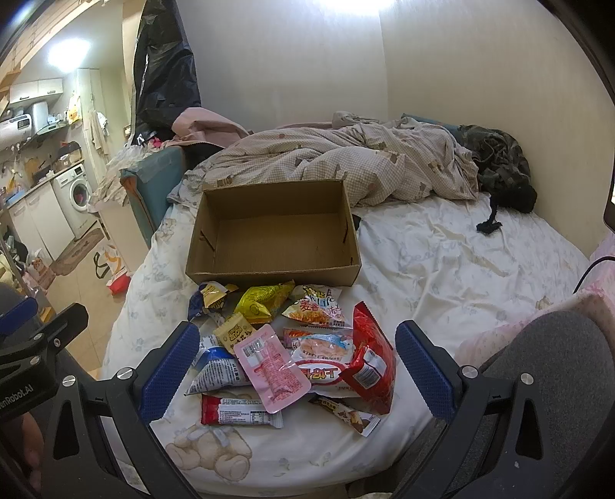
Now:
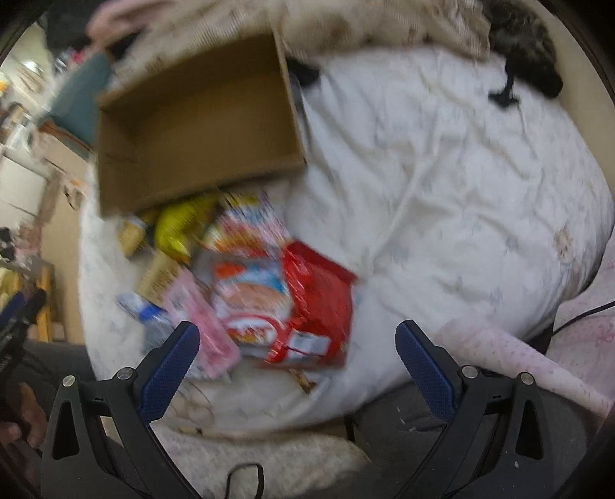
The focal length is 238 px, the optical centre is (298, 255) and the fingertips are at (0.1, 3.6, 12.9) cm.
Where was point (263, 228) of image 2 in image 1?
[329, 310]
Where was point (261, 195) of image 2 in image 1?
[327, 292]
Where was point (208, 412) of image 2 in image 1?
[245, 460]
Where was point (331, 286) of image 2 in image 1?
[383, 340]
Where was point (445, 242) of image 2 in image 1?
[452, 323]
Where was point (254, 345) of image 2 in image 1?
[320, 382]
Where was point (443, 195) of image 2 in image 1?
[447, 296]
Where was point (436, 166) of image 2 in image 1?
[441, 278]
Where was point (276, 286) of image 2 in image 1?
[339, 343]
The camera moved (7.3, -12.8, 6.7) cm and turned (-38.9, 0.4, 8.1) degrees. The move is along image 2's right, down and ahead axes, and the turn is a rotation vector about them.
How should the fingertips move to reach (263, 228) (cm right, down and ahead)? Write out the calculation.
Match in image 1: (329, 310)
Lens distortion: small
Corrected for the turn = (329, 310) rotated by (38.9, -0.4, -8.1) degrees = (325, 134)
Parallax in y = 134 - 228 = -94 px
Pixels from centre = 134 - 255 = -121 px
Depth = (focal length * move down - pixels from centre * move ahead) / parallax = (238 * (-12.8) - (-121) * 6.7) / (-94) = (-3046.4 - (-810.7)) / (-94) = -2235.7 / (-94) = 23.8 cm
Right of the camera = (x - centre x) * depth / focal length = (263 - 298) * 23.8 / 238 = -3.5 cm
Down from the camera = (y - centre y) * depth / focal length = (228 - 255) * 23.8 / 238 = -2.7 cm
From the fingertips = (right, down, depth) - fingertips = (-3.5, -2.7, 23.8) - (0.1, 3.6, 12.9) = (-3.6, -6.3, 10.9) cm
Between the fingers? no
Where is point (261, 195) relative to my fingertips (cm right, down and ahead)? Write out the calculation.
Match in image 1: (327, 292)
Lens distortion: small
Corrected for the turn = (327, 292) rotated by (38.9, -0.4, -8.1) degrees = (322, 112)
Parallax in y = 112 - 195 = -83 px
Pixels from centre = 112 - 255 = -143 px
Depth = (focal length * move down - pixels from centre * move ahead) / parallax = (238 * (-12.8) - (-143) * 6.7) / (-83) = (-3046.4 - (-958.1)) / (-83) = -2088.3 / (-83) = 25.2 cm
Right of the camera ~ -4.0 cm
Down from the camera ~ -6.6 cm
From the fingertips = (right, down, depth) - fingertips = (-4.0, -6.6, 25.2) - (0.1, 3.6, 12.9) = (-4.1, -10.2, 12.3) cm
Between the fingers? no
